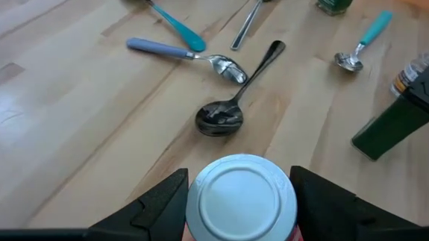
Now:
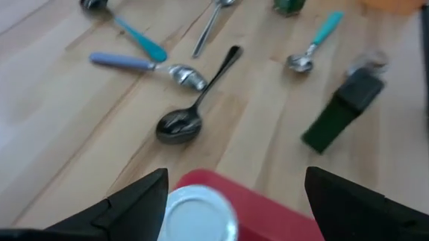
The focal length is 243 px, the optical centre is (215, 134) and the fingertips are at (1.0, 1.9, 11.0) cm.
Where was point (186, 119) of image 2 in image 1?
[231, 110]
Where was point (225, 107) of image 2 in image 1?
[267, 103]
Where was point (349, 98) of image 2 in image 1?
[423, 98]
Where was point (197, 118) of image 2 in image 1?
[239, 111]
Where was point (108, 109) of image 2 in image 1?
[143, 96]
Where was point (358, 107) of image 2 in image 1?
out of view
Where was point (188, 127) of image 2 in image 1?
[231, 120]
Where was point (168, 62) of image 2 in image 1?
[207, 52]
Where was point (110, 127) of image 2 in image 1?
[144, 114]
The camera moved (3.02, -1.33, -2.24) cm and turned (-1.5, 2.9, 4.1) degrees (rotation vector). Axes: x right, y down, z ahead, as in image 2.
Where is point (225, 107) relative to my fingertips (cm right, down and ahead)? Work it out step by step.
In image 1: (267, 103)
Lens distortion: small
Corrected for the turn = (267, 103) rotated by (1.5, -2.9, -4.1) degrees = (252, 94)
Disparity in x = 252 - 225 = 27 px
Pixels from centre = 252 - 215 = 37 px
Depth = (focal length · move right - pixels from centre · move ahead) / disparity = (243 · 3.02 - 37 · (-2.24)) / 27 = (733.86 - (-82.88)) / 27 = 816.74 / 27 = 30.2 cm
Right of the camera = (x - centre x) · depth / focal length = (225 - 215) · 30.2 / 243 = 1.2 cm
Down from the camera = (y - centre y) · depth / focal length = (107 - 134) · 30.2 / 243 = -3.4 cm
From the fingertips = (right, down, depth) - fingertips = (1.2, -3.4, 30.2) - (1.0, 1.9, 11.0) = (0.2, -5.3, 19.2) cm
Between the fingers? no
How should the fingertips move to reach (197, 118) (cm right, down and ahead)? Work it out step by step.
In image 1: (239, 111)
Lens distortion: small
Corrected for the turn = (239, 111) rotated by (1.5, -2.9, -4.1) degrees = (225, 103)
Disparity in x = 225 - 197 = 28 px
Pixels from centre = 225 - 215 = 10 px
Depth = (focal length · move right - pixels from centre · move ahead) / disparity = (243 · 3.02 - 10 · (-2.24)) / 28 = (733.86 - (-22.4)) / 28 = 756.26 / 28 = 27.0 cm
Right of the camera = (x - centre x) · depth / focal length = (197 - 215) · 27.0 / 243 = -2.0 cm
Down from the camera = (y - centre y) · depth / focal length = (118 - 134) · 27.0 / 243 = -1.8 cm
From the fingertips = (right, down, depth) - fingertips = (-2.0, -1.8, 27.0) - (1.0, 1.9, 11.0) = (-3.0, -3.7, 16.0) cm
Between the fingers? no
